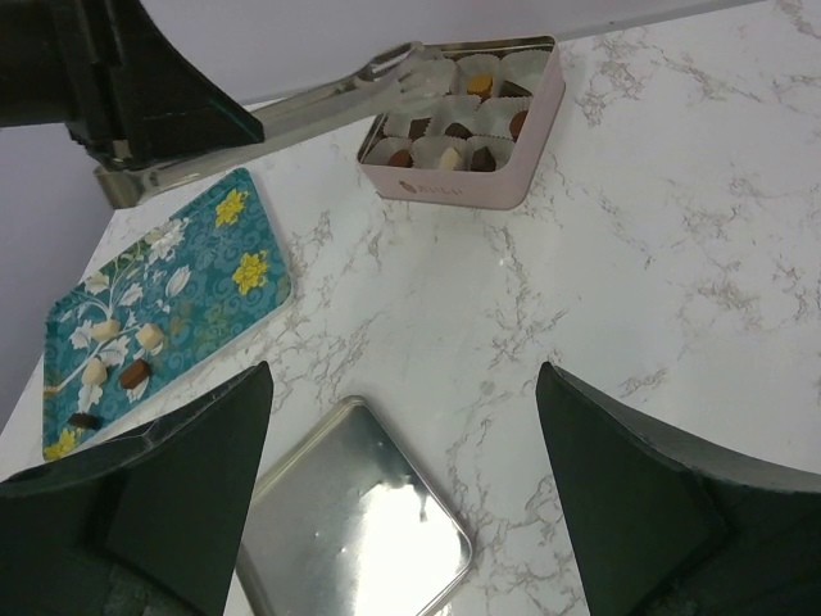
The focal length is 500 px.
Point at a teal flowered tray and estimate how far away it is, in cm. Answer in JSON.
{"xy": [166, 276], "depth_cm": 67.4}
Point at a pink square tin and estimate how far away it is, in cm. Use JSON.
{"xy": [449, 188], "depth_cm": 50.7}
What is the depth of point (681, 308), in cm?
39.8
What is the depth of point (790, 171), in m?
0.410
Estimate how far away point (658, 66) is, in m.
0.511
